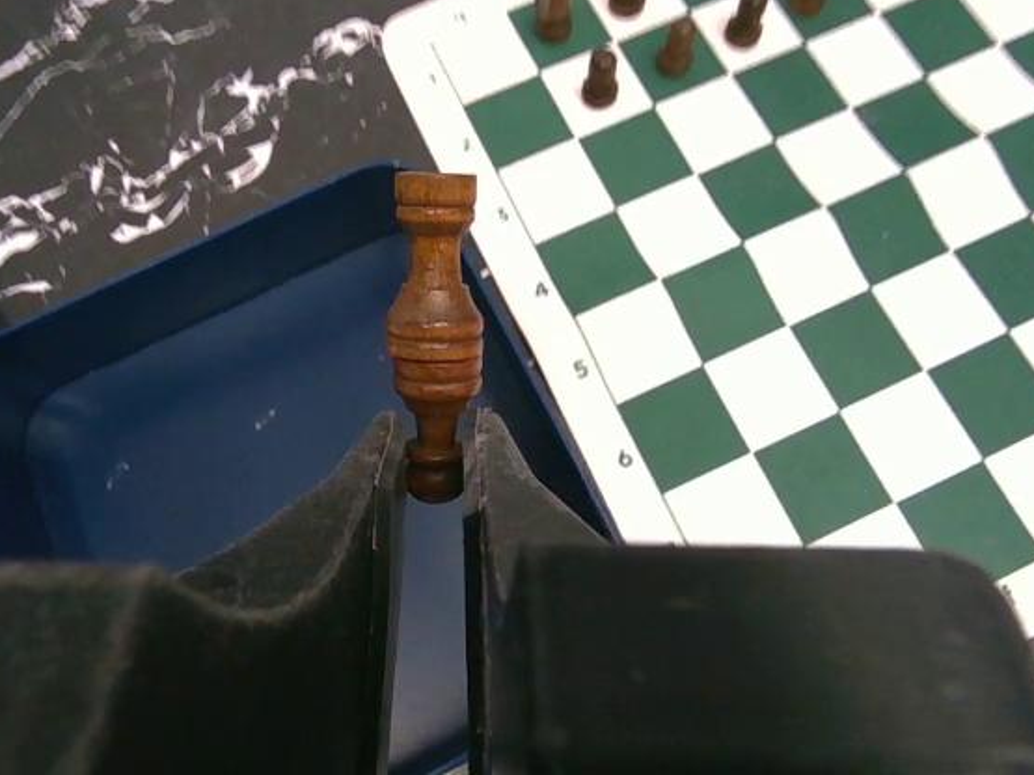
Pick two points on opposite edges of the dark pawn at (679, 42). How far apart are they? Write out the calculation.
Actual span ≈ 2.7 cm
Edge pixels: (668, 77), (688, 16)
Span in pixels = √((688 − 668)² + (77 − 16)²) = 64 px
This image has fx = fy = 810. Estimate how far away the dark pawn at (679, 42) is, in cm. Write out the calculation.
Depth = focal length × actual span / span in pixels = 810 × 2.7 / 64 = 34.2 cm
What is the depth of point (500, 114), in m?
0.349
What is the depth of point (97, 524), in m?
0.301
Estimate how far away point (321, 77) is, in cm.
36.3
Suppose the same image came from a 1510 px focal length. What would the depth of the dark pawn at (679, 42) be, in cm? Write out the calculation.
Depth = focal length × actual span / span in pixels = 1510 × 2.7 / 64 = 63.7 cm
